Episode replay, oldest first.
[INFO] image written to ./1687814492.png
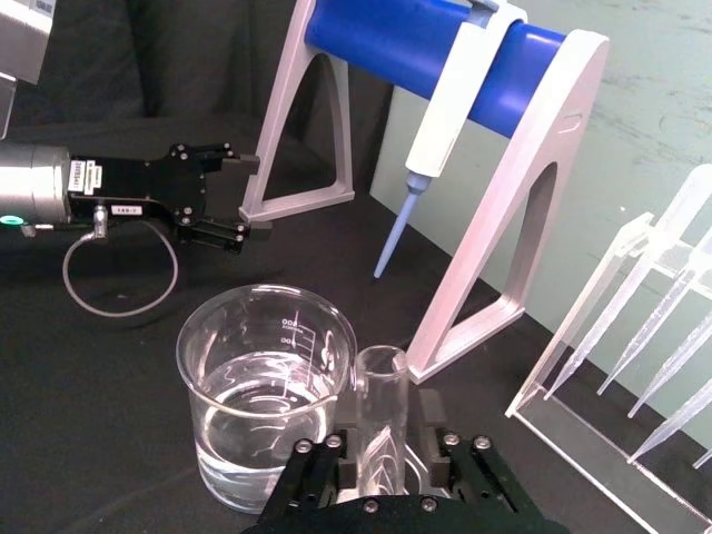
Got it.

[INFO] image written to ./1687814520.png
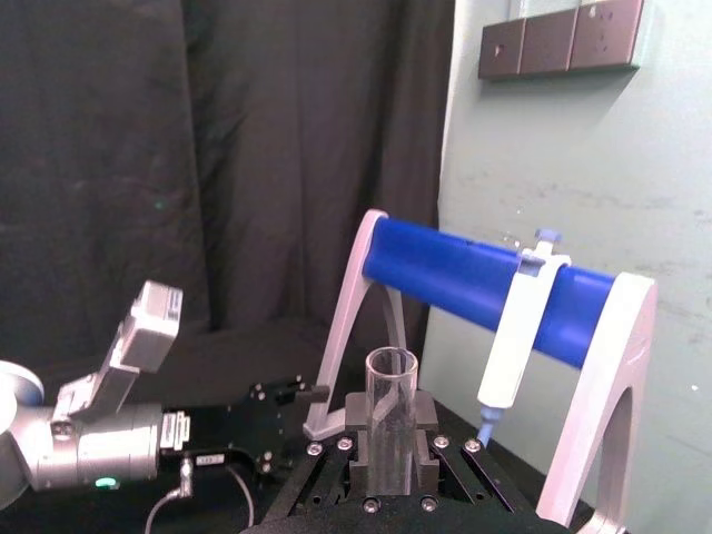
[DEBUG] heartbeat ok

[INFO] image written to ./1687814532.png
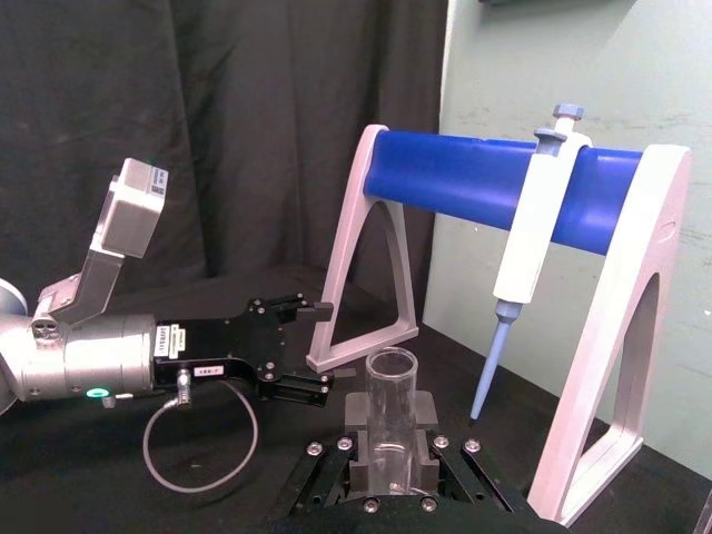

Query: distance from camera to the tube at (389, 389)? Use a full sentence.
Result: The tube at (389, 389) lies at roughly 134 mm from the camera.
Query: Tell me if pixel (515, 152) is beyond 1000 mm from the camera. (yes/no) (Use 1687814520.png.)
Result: No.
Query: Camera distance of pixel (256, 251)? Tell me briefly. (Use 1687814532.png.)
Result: The depth of pixel (256, 251) is 836 mm.
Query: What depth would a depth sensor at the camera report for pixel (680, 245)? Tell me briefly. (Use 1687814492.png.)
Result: Pixel (680, 245) is at a depth of 257 mm.
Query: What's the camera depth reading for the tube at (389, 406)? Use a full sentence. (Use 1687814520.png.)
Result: The distance from the camera to the tube at (389, 406) is 135 mm.
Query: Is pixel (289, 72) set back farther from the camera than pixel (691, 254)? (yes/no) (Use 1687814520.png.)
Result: Yes.
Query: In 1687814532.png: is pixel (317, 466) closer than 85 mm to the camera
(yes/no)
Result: No.
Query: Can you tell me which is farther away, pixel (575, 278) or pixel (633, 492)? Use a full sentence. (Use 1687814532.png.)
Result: Depth comparison of pixel (575, 278) and pixel (633, 492): the farther is pixel (575, 278).
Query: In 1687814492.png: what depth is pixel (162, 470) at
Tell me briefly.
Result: Judging by eye, pixel (162, 470) is 296 mm from the camera.
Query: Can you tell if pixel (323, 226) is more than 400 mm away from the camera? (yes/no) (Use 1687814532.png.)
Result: Yes.
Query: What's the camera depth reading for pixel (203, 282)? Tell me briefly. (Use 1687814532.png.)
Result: Pixel (203, 282) has a depth from the camera of 774 mm.
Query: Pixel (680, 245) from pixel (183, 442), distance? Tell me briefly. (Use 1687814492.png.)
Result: Going straight from pixel (680, 245) to pixel (183, 442) covers 349 mm.
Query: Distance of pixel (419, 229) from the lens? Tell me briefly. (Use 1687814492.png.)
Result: The photo places pixel (419, 229) at a depth of 1056 mm.
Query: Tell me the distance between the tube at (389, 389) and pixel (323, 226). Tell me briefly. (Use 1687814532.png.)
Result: Straight-line distance, the tube at (389, 389) to pixel (323, 226): 764 mm.
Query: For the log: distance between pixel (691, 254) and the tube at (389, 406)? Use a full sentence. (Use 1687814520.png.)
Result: The straight-line distance between pixel (691, 254) and the tube at (389, 406) is 663 mm.
